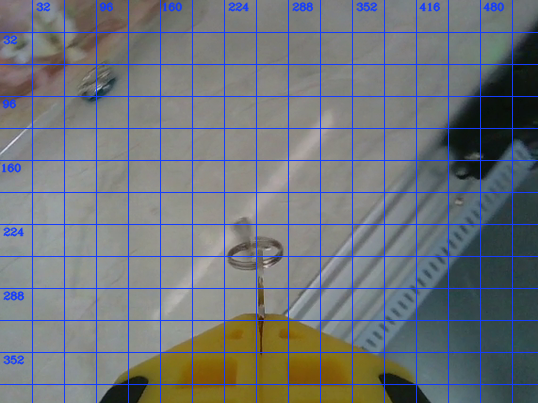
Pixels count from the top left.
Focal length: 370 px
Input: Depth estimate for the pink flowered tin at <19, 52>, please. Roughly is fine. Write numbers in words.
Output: Eighteen centimetres.
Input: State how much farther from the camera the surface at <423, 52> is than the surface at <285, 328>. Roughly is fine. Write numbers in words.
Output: Twenty-seven centimetres.
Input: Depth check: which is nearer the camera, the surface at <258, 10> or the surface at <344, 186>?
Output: The surface at <258, 10>.
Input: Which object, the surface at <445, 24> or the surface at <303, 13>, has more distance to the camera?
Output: The surface at <445, 24>.
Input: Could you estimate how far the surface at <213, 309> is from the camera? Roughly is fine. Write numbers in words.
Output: Thirty-four centimetres.
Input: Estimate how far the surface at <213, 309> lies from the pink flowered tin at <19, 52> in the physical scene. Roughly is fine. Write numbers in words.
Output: Twenty-five centimetres.
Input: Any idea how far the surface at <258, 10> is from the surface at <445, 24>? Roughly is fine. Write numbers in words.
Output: Nineteen centimetres.
